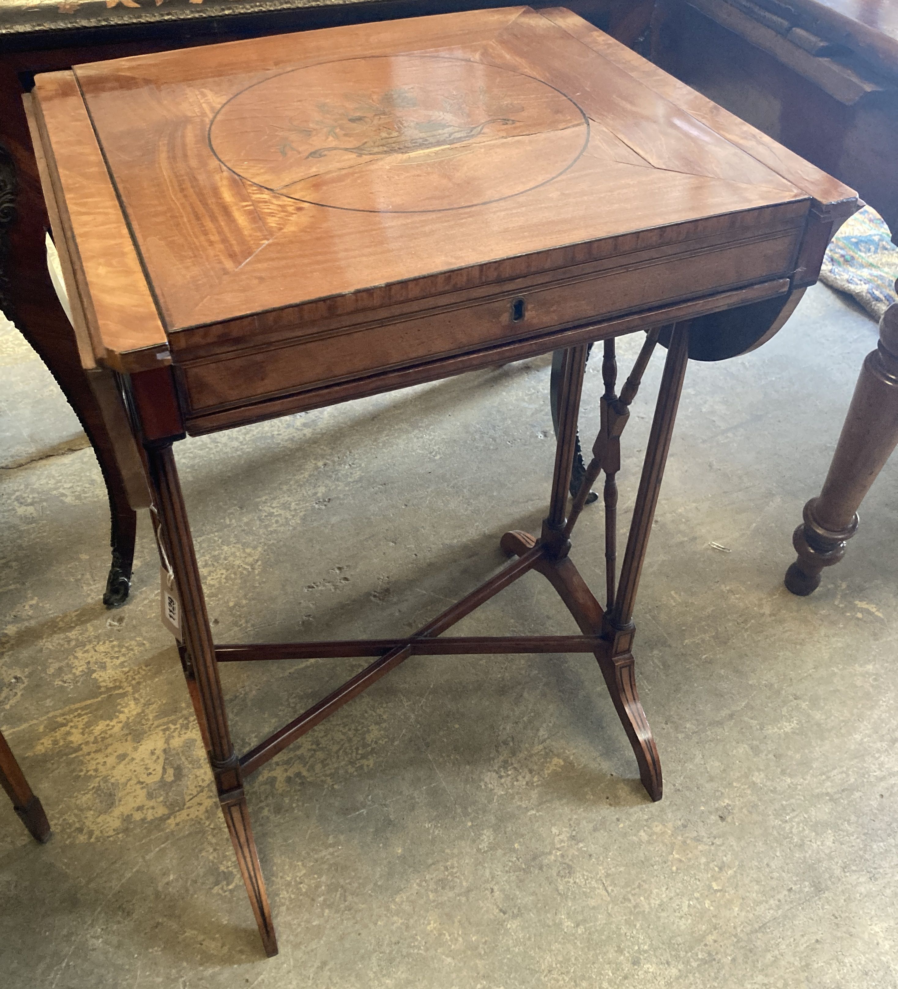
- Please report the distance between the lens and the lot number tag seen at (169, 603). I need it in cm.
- Roughly 109.7cm from the viewpoint.
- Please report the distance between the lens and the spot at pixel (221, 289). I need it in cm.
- Roughly 88.4cm from the viewpoint.
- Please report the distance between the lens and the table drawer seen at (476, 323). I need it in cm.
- Roughly 93.9cm from the viewpoint.
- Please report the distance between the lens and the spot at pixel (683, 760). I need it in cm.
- Roughly 136.2cm from the viewpoint.
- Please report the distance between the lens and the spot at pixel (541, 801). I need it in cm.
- Roughly 132.0cm from the viewpoint.
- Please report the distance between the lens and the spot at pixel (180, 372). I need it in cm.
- Roughly 87.4cm from the viewpoint.
